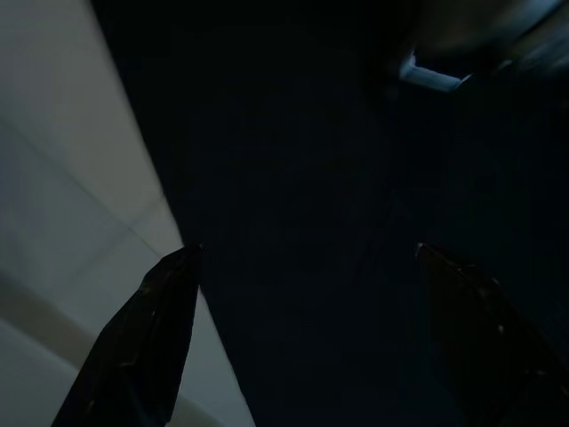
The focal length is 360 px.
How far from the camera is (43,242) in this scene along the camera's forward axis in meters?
0.766

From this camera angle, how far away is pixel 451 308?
0.288 ft

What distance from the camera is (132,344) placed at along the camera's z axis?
0.219ft

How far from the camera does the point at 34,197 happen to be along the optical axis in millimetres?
753

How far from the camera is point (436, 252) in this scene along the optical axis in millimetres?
98

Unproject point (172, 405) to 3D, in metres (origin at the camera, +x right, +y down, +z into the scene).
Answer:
(-0.027, 0.045, 0.080)

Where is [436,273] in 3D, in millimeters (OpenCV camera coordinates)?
(41, 17, 97)

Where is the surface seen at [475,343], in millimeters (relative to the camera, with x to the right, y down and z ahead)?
(41, 29, 77)

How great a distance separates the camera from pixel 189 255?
3.85 inches

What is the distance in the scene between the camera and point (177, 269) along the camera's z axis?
3.45 inches

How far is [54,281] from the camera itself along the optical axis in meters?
0.787

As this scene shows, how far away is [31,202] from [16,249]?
117 millimetres

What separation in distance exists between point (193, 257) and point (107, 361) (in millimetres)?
38

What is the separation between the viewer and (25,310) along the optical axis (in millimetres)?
813
